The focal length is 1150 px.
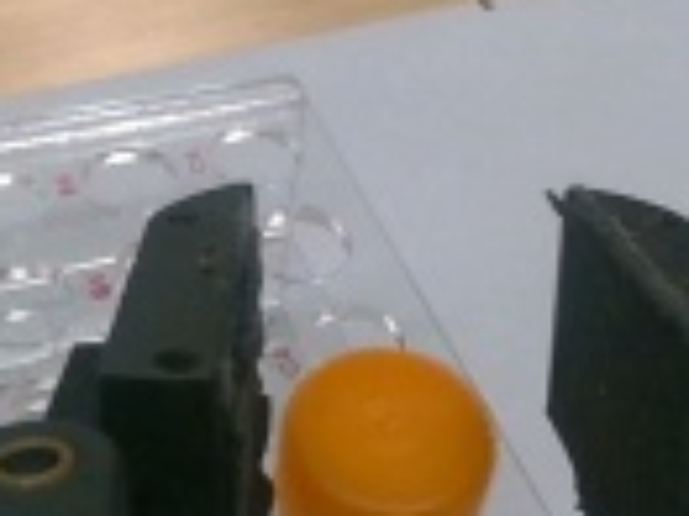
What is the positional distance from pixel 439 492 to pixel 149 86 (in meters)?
0.253

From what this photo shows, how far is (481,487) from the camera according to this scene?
10.9 centimetres

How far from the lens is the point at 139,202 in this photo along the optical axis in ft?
0.661

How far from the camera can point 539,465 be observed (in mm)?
255

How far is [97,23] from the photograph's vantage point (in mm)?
393

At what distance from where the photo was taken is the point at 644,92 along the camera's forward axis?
0.359m

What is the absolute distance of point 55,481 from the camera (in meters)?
0.069

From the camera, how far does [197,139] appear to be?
0.706 feet

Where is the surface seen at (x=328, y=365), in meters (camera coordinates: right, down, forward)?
(-0.002, 0.010, 0.111)

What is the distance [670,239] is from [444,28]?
0.282m

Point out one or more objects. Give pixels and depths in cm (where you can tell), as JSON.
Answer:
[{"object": "orange cap", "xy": [381, 460], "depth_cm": 10.7}, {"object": "clear rack", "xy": [81, 197]}]

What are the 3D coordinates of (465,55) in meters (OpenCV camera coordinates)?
(0.038, -0.064, 0.363)

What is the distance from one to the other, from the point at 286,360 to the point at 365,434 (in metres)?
0.074

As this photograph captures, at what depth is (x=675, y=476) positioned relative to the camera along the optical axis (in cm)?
8.3
